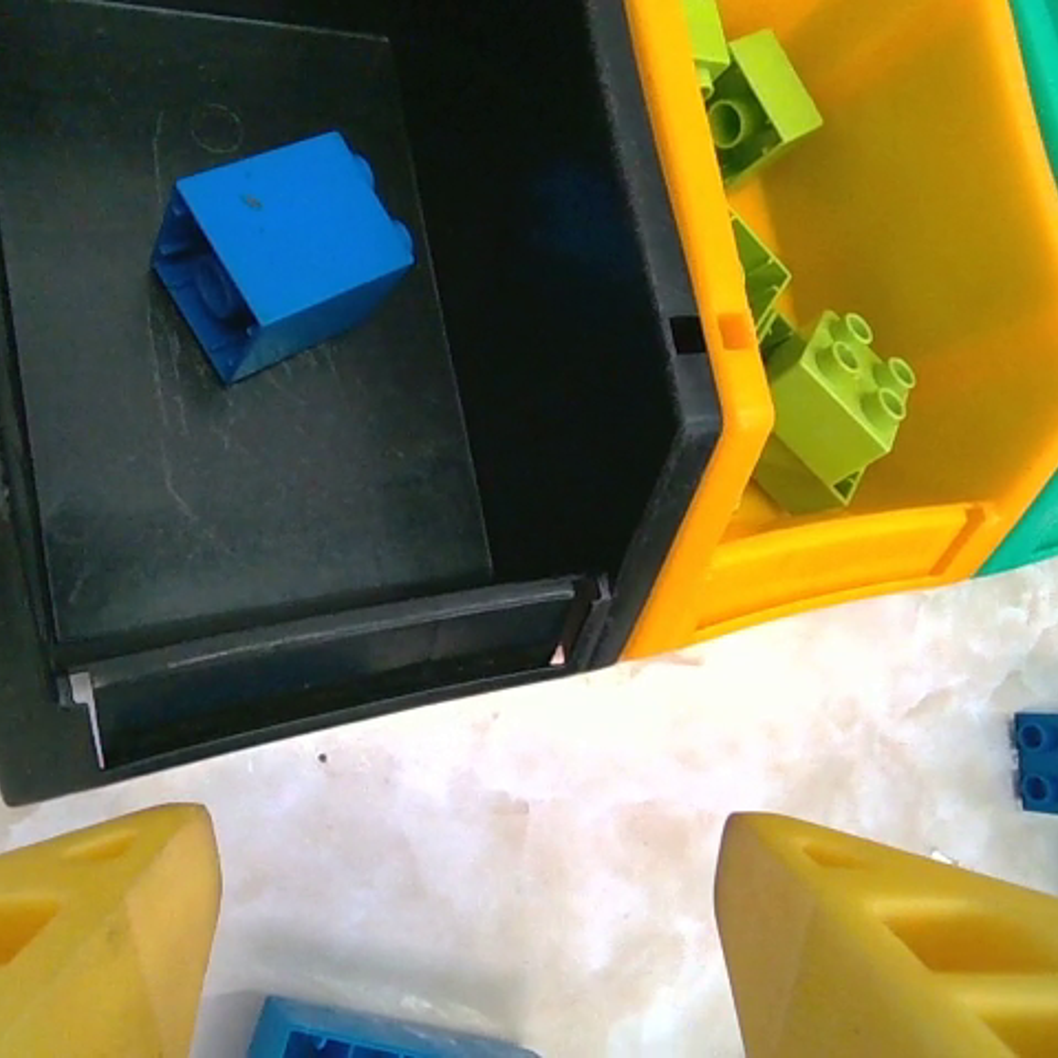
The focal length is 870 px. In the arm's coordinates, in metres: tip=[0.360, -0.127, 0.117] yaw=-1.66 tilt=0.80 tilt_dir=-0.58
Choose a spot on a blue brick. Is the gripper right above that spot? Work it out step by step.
Blue brick: pixel (278, 252)
Spot straight below the gripper: (256, 797)
Error right in the picture ~ -0.011 m, ignoring height (the point only appears right of the landing spot because of the viewpoint)
Error up in the picture ~ 0.103 m
Picture right, in the arm's axes = (cos(yaw), sin(yaw)) = (cos(-1.66), sin(-1.66)) = (-0.089, -0.996)
Picture up, in the arm's axes = (-sin(yaw), cos(yaw)) = (0.996, -0.089)
Move = error right * picture right + error up * picture up = -0.011 * (-0.089, -0.996) + 0.103 * (0.996, -0.089) = (0.104, 0.002) m
Goal = tip + move = (0.360, -0.127) + (0.104, 0.002) = (0.464, -0.125) m
Distance to move = sqrt(0.104**2 + 0.002**2) = 0.104 m
Lined up (within 0.02 m)? 0.104 >= 0.02, so no
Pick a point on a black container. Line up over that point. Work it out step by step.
Black container: pixel (424, 512)
Spot straight below the gripper: (256, 797)
Error right in the picture ~ 0.034 m
Error up in the picture ~ 0.064 m
Picture right, in the arm's axes = (cos(yaw), sin(yaw)) = (cos(-1.66), sin(-1.66)) = (-0.089, -0.996)
Picture up, in the arm's axes = (-sin(yaw), cos(yaw)) = (0.996, -0.089)
Move = error right * picture right + error up * picture up = 0.034 * (-0.089, -0.996) + 0.064 * (0.996, -0.089) = (0.061, -0.040) m
Goal = tip + move = (0.360, -0.127) + (0.061, -0.040) = (0.421, -0.167) m
Distance to move = sqrt(0.061**2 + (-0.040)**2) = 0.073 m
Lined up to begin with (within 0.02 m)? 0.073 >= 0.02, so no
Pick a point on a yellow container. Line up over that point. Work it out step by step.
Yellow container: pixel (913, 214)
Spot straight below the gripper: (256, 797)
Error right in the picture ~ 0.154 m
Error up in the picture ~ 0.149 m
Picture right, in the arm's axes = (cos(yaw), sin(yaw)) = (cos(-1.66), sin(-1.66)) = (-0.089, -0.996)
Picture up, in the arm's axes = (-sin(yaw), cos(yaw)) = (0.996, -0.089)
Move = error right * picture right + error up * picture up = 0.154 * (-0.089, -0.996) + 0.149 * (0.996, -0.089) = (0.135, -0.167) m
Goal = tip + move = (0.360, -0.127) + (0.135, -0.167) = (0.495, -0.294) m
Distance to move = sqrt(0.135**2 + (-0.167)**2) = 0.215 m
Lined up to begin with (within 0.02 m)? 0.215 >= 0.02, so no
